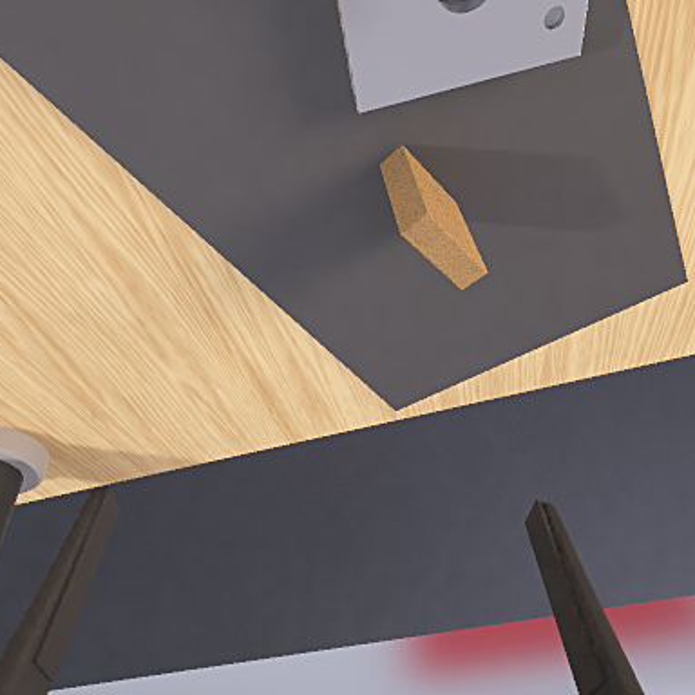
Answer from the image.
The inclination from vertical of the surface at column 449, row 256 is 90 degrees.
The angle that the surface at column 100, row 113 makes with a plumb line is 90 degrees.
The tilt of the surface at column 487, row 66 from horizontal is 0 degrees.
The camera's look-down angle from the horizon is 42 degrees.
